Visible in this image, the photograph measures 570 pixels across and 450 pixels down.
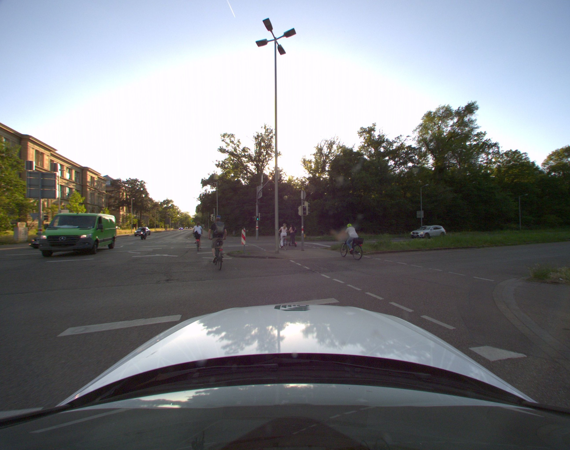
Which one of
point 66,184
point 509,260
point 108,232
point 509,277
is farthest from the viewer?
point 66,184

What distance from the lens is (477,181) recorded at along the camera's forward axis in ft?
139

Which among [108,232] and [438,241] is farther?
[438,241]

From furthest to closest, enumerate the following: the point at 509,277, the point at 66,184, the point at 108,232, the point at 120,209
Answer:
the point at 120,209, the point at 66,184, the point at 108,232, the point at 509,277

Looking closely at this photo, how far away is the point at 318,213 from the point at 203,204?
65.1 feet

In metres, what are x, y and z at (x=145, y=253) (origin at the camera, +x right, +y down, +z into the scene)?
(-7.99, 1.63, 11.88)

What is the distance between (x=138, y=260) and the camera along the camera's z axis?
9.47m

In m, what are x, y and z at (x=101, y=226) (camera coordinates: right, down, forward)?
(-10.72, 0.14, 12.19)

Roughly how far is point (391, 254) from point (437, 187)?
3433 centimetres

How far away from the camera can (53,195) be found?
21416 millimetres

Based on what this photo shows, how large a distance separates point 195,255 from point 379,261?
8846 mm

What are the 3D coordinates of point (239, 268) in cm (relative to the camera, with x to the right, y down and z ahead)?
(-180, 162, 777)

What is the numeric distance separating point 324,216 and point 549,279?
109ft

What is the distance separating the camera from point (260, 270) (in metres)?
7.49

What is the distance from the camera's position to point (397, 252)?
1264 centimetres

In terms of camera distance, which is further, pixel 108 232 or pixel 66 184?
pixel 66 184

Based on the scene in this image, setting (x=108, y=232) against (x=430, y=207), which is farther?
(x=430, y=207)

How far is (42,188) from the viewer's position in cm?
2101

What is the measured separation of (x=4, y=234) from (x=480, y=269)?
138 ft

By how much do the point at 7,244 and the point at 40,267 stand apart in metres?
20.6

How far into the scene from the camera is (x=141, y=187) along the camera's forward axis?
74.2m

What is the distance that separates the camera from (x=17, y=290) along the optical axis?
515cm

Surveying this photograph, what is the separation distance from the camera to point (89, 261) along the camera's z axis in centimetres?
918
